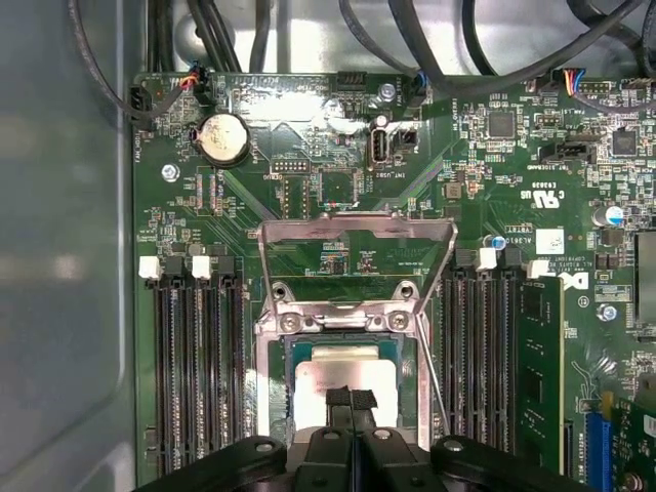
(1) Judging from the image, how far is the motherboard socket at 280,410 from the cpu at 327,367, in mm?
Solution: 29 millimetres.
(2) Which is more close to camera, the cpu at 327,367 or the surface at 273,459?
Solution: The surface at 273,459.
(3) Kindly provide the distance between the surface at 297,350 and the surface at 197,180. (Unit: mm)
Solution: 86 millimetres.
(4) The surface at 588,165: more than 89 millimetres from the lens or not? Yes or no?
Solution: Yes.
(5) In this photo, does the surface at 297,350 lie less than 220 millimetres from the point the shot was taken from? Yes or no?
Solution: Yes.
(6) how far away is the surface at 573,60 from the camera in this shot
(Unit: mm)
Solution: 199 millimetres.
(7) Compute the depth of the motherboard socket at 280,410 in camera coordinates. (Unit: mm)
Solution: 177 millimetres.
